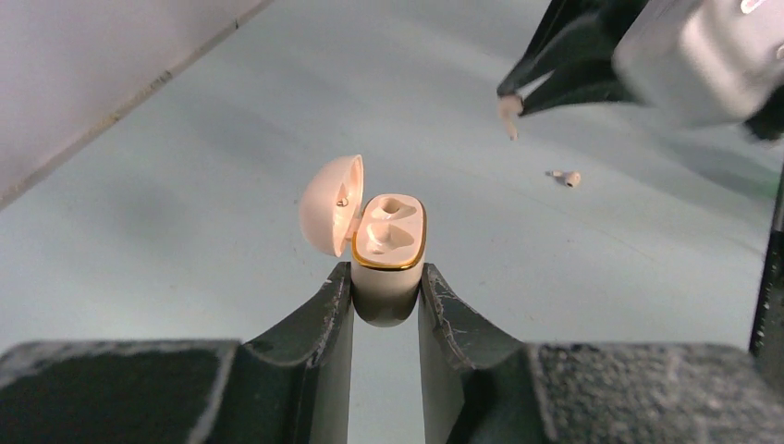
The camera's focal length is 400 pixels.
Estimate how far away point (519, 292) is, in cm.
39.0
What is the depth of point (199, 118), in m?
0.480
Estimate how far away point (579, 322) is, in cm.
37.8
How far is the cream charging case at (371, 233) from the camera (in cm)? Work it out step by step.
True size ~ 5.1 cm
Opposite edges: (325, 165), (415, 297)
Size in the image = sqrt((415 - 325)**2 + (297 - 165)**2) = 160 px
Depth = focal length * true size / size in the image = 400 * 5.1 / 160 = 12.7 cm
